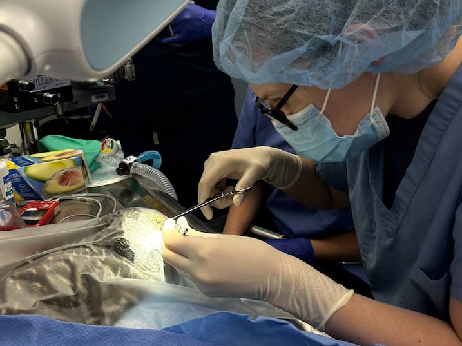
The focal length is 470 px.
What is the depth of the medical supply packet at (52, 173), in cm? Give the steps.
Endpoints: (10, 181), (88, 169)
Real span ≈ 21.0 cm
Span in pixels = √((88 - 10)² + (181 - 169)²) = 79 px
Distance = focal length × real span / span in pixels = 470 × 21.0 / 79 = 124.9 cm
